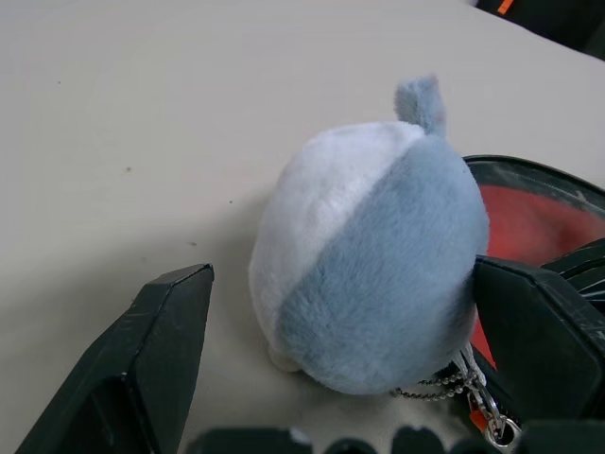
nearest to cam (the surface at [568, 234]|the small grey-and-white plush toy @ [369, 274]): small grey-and-white plush toy @ [369, 274]
nearest to cam (the surface at [563, 323]|the surface at [595, 203]): surface at [563, 323]
nearest to cam (the surface at [415, 375]|the surface at [140, 326]): surface at [140, 326]
